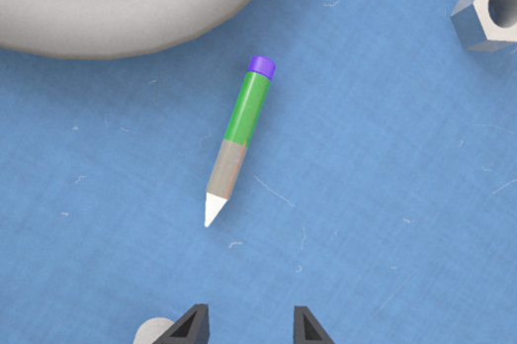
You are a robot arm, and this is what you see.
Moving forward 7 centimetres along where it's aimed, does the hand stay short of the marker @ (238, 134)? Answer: yes
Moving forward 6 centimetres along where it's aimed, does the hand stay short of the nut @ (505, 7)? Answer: yes
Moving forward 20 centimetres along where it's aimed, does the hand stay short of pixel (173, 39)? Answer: no
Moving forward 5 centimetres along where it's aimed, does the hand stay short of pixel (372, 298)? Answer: yes
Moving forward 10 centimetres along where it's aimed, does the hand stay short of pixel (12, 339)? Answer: no
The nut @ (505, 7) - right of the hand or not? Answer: yes
